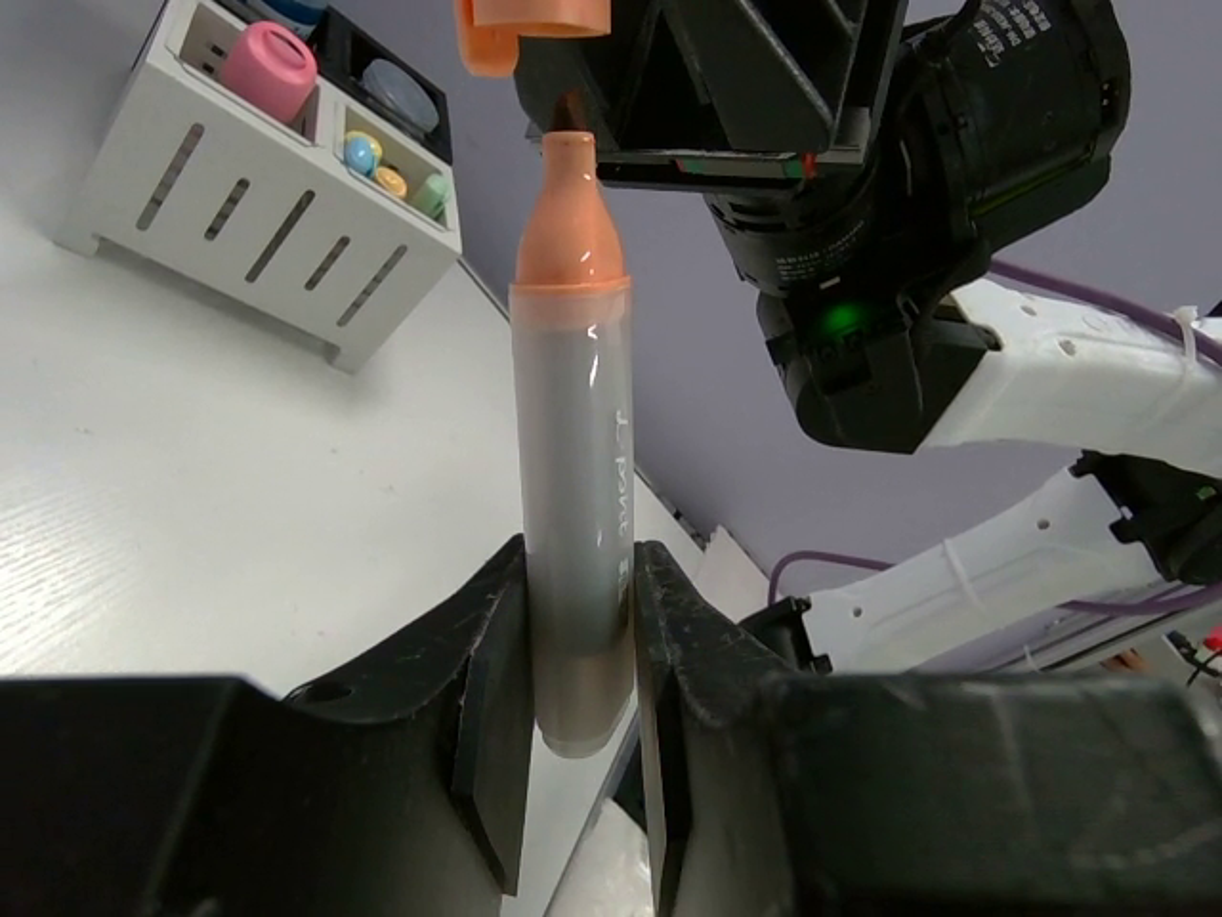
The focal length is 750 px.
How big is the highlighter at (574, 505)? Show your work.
Real size ≈ 10.2 cm
Endpoints: (566, 130), (580, 757)
Apparent size = √((580 − 566)² + (757 − 130)²) = 627 px
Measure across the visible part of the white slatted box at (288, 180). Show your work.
Real size ≈ 14.8 cm
Endpoints: (234, 297), (332, 86)
Apparent size = √((332 − 234)² + (297 − 86)²) = 233 px
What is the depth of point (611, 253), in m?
0.106
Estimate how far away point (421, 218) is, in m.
0.464
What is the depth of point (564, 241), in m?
0.103
